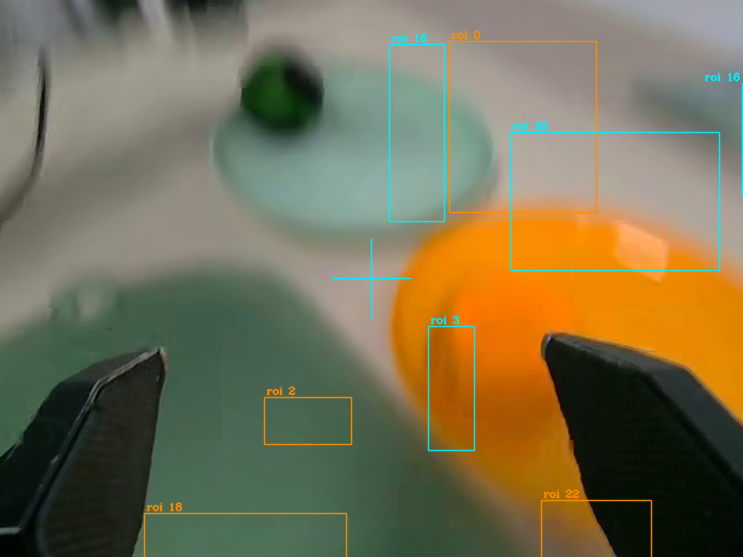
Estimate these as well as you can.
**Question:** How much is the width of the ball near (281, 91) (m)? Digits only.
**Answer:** 0.062

